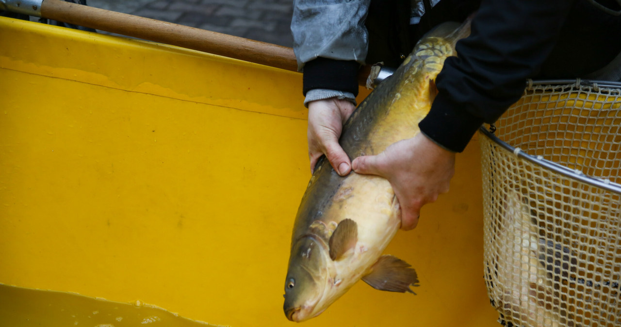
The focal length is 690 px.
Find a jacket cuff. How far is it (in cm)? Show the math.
Pixel: (449, 124)
Endpoints: (427, 115), (473, 135)
Span in pixels = √((473 − 427)² + (135 − 115)²) = 50 px
True span ≈ 8.0 cm
Depth = focal length × true span ÷ span in pixels = 690 × 8.0 ÷ 50 = 110.4 cm
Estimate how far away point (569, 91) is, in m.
1.25
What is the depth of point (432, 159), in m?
1.12
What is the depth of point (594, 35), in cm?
116.0
